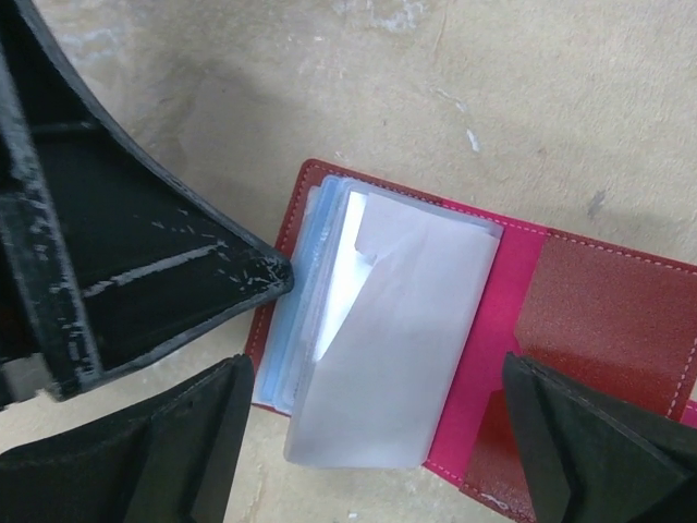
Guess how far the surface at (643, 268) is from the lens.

14.5 cm

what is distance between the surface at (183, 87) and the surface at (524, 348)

17.5 cm

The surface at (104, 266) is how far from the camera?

13.3 cm

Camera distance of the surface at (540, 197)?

17.9 cm

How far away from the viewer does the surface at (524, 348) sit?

16.6 cm

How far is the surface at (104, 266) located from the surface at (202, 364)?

8.7 cm

